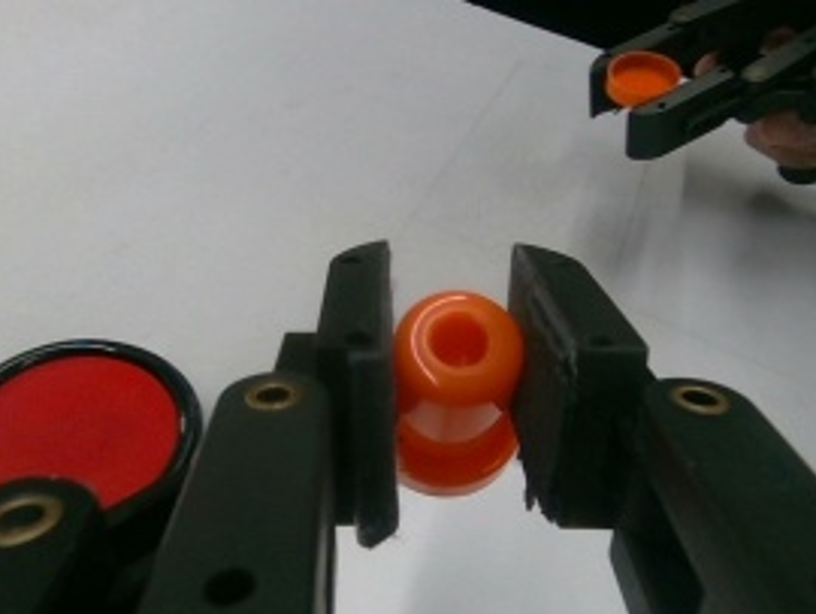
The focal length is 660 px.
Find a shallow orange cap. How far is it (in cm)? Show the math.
Position in the image: (642, 74)
Edge pixels: (608, 78), (678, 78)
Apparent size = 678 - 608 = 70 px
Real size ~ 2.7 cm
Distance from the camera = focal length * real size / apparent size = 660 * 2.7 / 70 = 25.5 cm
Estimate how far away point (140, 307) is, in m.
0.229
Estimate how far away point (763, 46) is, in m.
0.279
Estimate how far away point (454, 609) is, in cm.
18.2
